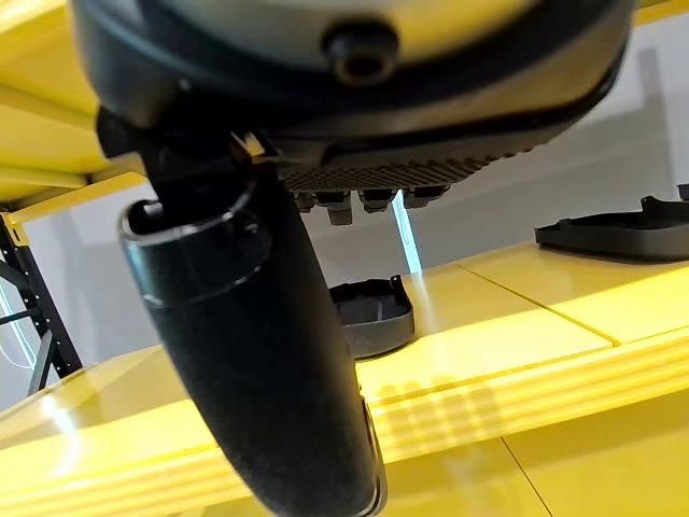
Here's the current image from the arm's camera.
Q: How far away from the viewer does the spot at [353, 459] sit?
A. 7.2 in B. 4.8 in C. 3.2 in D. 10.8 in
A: C.
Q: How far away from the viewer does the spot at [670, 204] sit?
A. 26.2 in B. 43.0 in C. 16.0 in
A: C.
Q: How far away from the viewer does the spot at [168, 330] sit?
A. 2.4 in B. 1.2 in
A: A.
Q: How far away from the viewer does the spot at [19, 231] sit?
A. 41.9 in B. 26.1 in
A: B.
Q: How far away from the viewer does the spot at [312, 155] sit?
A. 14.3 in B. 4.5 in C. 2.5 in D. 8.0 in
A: C.
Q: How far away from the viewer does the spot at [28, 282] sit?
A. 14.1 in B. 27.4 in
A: B.
